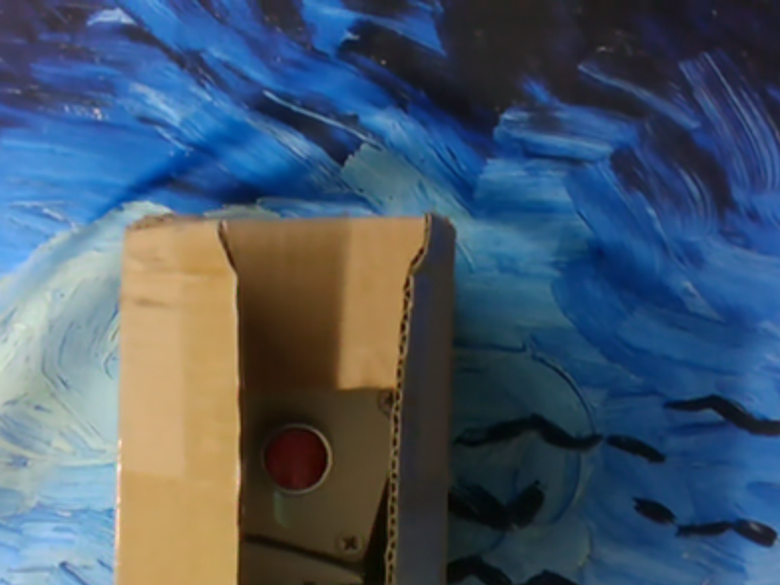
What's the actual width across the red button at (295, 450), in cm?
2.5
